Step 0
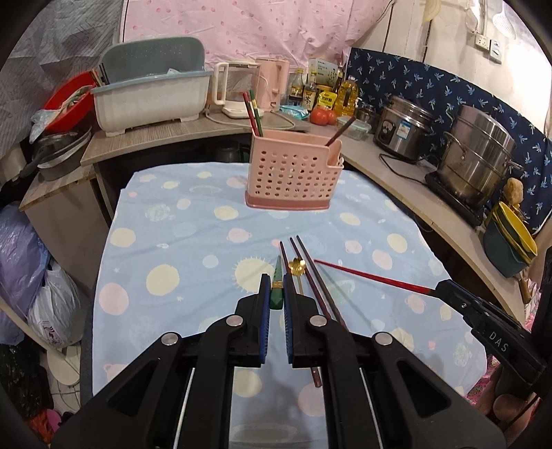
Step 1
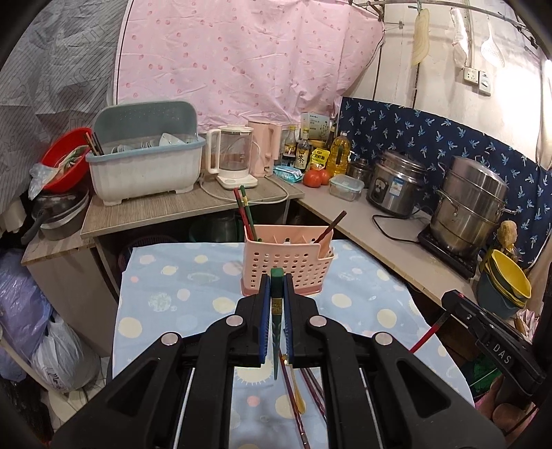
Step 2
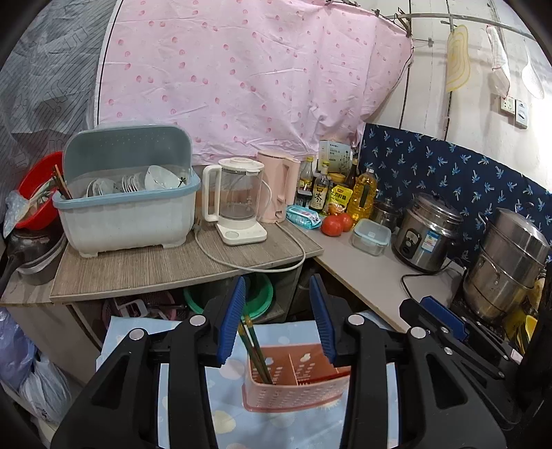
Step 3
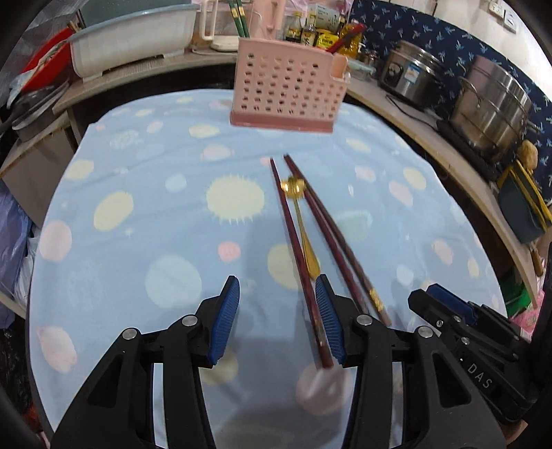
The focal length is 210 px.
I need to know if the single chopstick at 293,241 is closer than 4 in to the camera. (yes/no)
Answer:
No
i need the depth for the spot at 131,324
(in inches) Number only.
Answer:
4.8
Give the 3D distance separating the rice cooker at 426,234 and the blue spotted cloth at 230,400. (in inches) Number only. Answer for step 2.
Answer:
29.2
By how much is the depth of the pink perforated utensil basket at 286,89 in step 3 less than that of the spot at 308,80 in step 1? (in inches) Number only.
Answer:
28.5
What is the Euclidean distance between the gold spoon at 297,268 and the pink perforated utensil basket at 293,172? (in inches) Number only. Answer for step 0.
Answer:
6.9
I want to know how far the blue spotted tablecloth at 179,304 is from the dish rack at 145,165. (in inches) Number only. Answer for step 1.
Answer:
16.3
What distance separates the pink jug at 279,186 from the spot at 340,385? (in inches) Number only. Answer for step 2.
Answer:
23.4
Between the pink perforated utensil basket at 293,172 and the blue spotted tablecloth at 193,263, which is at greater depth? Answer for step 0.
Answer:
pink perforated utensil basket
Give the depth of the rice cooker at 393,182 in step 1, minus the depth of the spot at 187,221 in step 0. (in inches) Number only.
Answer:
16.4
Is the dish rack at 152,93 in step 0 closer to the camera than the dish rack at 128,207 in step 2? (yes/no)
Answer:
No
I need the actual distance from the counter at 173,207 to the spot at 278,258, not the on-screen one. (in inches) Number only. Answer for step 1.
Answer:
15.4
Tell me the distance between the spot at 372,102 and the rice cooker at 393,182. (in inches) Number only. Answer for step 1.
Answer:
23.3
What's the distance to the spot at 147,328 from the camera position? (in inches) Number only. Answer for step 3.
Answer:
4.9
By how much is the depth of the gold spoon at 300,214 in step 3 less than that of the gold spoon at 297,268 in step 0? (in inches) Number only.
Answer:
3.8
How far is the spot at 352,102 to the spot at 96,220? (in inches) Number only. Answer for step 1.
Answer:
55.9
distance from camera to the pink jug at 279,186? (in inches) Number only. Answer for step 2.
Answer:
27.6
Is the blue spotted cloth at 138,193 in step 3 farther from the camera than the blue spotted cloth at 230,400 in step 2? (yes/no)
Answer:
No
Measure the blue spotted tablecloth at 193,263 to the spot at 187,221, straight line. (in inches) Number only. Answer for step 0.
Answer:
3.7
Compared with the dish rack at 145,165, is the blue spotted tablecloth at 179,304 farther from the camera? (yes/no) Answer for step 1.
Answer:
No
